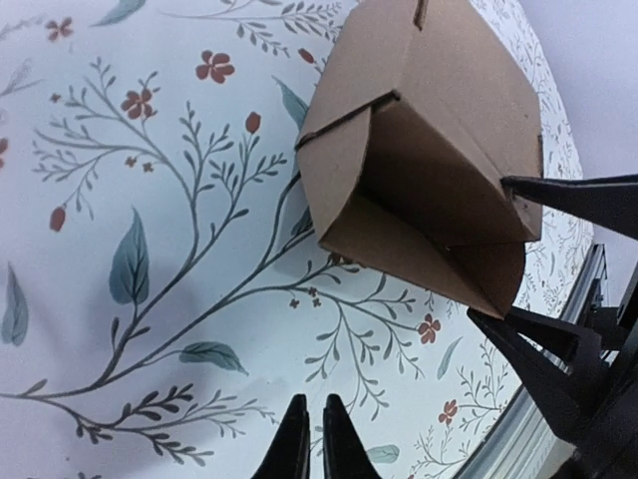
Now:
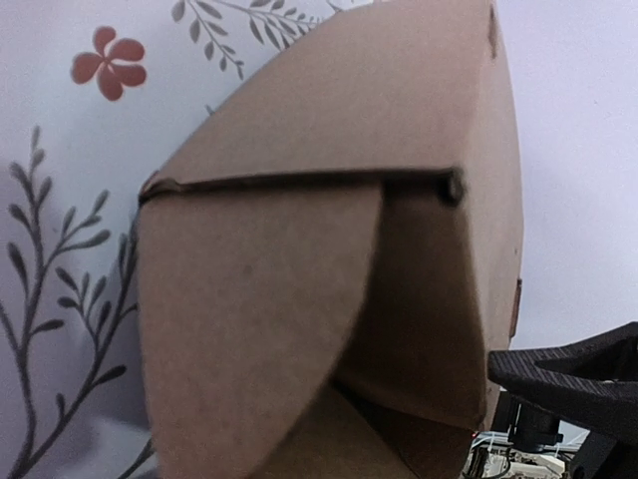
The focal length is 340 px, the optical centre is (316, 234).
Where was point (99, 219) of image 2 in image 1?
[227, 137]
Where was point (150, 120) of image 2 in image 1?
[242, 88]
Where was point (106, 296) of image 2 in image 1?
[235, 173]
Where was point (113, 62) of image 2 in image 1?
[215, 66]
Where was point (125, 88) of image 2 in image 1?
[225, 77]
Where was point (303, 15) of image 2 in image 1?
[320, 6]
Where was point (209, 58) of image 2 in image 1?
[266, 51]
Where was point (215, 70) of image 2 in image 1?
[272, 57]
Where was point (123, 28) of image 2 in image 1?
[214, 48]
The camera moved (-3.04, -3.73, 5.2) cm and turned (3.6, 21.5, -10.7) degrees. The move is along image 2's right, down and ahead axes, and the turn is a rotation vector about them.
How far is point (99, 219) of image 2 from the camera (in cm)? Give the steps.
Match in image 1: (227, 137)
Lens distortion: too large to triangulate
Estimated depth ≈ 5.5 cm
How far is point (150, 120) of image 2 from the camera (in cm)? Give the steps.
Match in image 1: (242, 88)
Lens distortion: too large to triangulate
Estimated depth ≈ 6.3 cm
